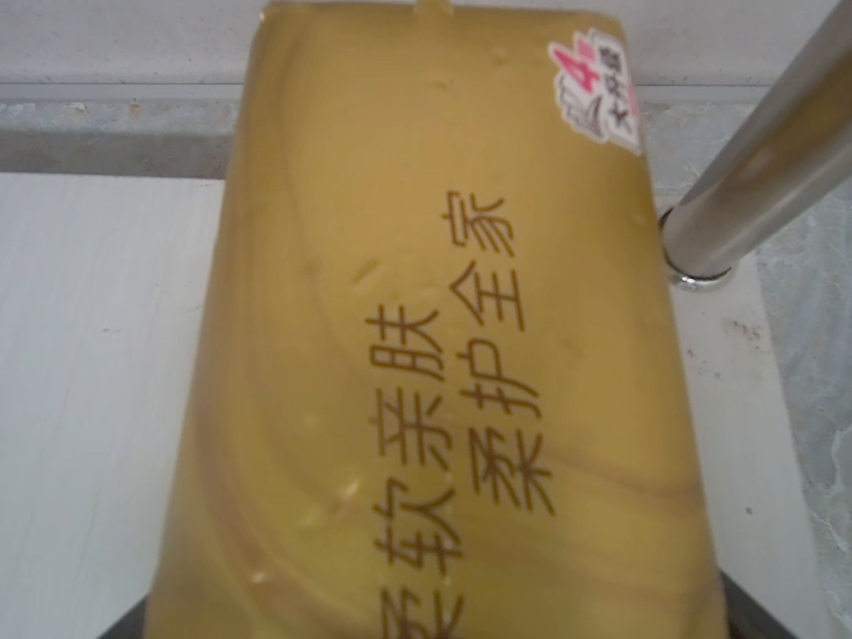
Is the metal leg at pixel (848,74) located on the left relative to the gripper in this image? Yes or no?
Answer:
no
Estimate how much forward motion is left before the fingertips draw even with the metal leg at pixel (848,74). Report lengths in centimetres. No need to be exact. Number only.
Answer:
4
